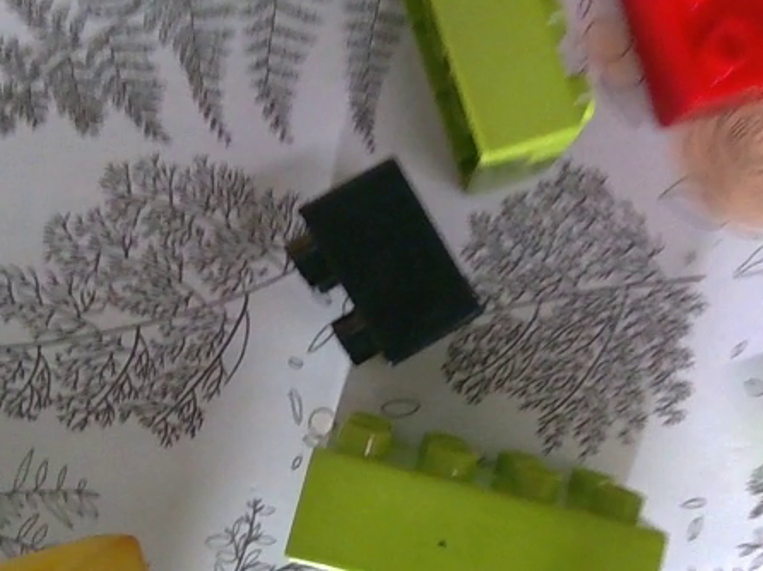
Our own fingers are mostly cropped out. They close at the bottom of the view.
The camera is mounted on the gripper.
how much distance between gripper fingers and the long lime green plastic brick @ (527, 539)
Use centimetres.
2.3 cm

